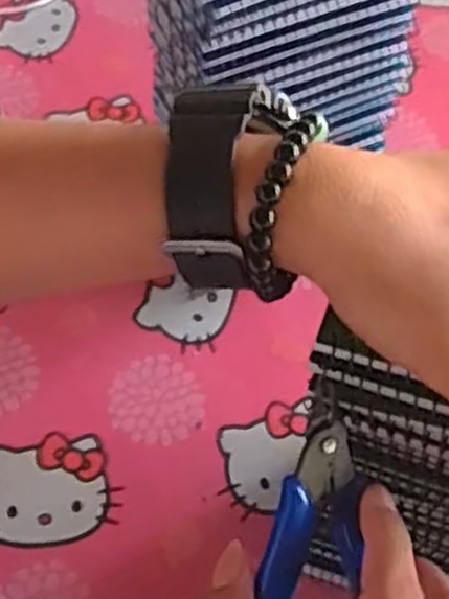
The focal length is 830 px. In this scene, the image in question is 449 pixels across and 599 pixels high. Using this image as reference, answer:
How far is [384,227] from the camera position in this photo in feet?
0.796

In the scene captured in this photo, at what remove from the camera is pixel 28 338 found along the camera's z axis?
58.9cm

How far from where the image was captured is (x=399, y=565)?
0.246 m

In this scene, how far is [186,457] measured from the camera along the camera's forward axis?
0.538 meters

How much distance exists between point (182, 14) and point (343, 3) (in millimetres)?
98

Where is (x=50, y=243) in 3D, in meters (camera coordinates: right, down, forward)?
(-0.055, -0.018, 0.274)

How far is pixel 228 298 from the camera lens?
1.989ft

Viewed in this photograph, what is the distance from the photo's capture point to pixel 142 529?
51.1cm

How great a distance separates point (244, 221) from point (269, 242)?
0.033ft

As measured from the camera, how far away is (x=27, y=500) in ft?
1.718

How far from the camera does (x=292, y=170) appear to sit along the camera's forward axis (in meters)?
0.245

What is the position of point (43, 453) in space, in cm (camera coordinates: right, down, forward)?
(-11.5, 10.0, 54.1)

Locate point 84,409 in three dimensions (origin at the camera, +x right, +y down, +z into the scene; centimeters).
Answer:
(-9.2, 7.4, 55.7)

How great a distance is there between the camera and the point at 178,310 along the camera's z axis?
0.596m
